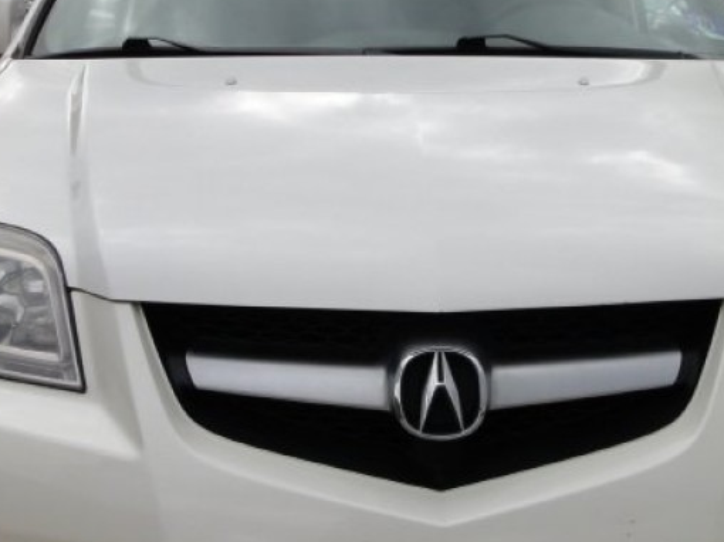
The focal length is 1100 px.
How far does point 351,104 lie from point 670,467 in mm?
818

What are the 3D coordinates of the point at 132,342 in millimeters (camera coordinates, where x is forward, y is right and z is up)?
(1417, -295, -93)

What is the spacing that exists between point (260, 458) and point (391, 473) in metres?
0.17

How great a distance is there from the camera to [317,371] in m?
1.38

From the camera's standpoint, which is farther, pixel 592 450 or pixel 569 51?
pixel 569 51

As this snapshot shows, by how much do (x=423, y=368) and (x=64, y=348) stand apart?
0.48m

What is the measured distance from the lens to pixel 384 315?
137 cm

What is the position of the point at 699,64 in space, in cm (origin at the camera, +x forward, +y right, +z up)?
(218, 67, 41)

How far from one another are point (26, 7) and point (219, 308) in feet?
5.85

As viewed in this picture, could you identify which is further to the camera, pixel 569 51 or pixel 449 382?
pixel 569 51

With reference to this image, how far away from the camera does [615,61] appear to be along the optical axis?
2216 mm

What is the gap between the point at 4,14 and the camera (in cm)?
280

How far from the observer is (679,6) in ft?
8.35

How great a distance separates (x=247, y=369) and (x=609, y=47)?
4.30 ft

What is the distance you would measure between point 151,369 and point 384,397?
302 mm

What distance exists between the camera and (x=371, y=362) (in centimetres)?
138

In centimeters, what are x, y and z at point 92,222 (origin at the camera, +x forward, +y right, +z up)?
(151, -37, 7)

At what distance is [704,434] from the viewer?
1370 millimetres

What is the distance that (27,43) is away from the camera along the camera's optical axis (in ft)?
8.01

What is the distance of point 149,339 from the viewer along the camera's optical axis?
4.66 feet
